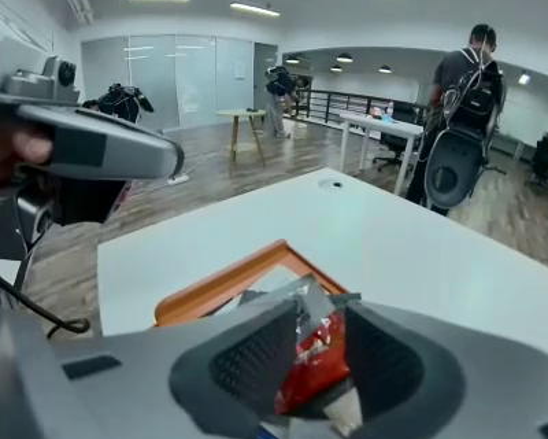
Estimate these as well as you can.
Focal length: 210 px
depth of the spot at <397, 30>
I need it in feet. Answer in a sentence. The spot at <397, 30> lies at roughly 8.3 feet from the camera.
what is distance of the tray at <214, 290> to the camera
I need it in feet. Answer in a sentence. The z-distance from the camera to the tray at <214, 290> is 0.6 feet.
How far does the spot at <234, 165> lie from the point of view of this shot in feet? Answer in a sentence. From the lens, the spot at <234, 165> is about 9.1 feet away.
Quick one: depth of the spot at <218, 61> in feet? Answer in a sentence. The camera is separated from the spot at <218, 61> by 14.5 feet.
